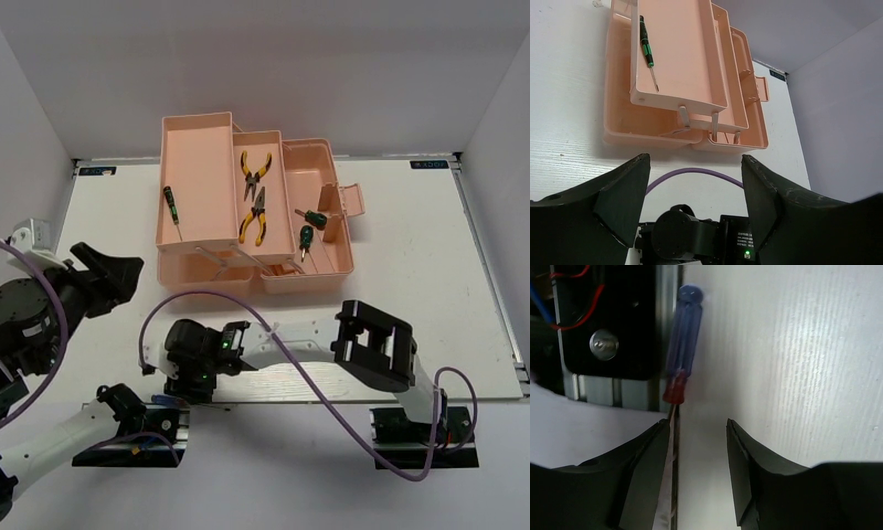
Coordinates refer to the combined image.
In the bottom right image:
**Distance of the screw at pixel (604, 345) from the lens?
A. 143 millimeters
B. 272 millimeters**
A

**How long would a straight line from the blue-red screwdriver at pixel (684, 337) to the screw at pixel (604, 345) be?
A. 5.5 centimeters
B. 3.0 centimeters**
A

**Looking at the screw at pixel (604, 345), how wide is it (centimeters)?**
2.0 centimeters

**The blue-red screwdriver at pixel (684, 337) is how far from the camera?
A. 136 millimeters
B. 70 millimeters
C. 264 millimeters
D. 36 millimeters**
A

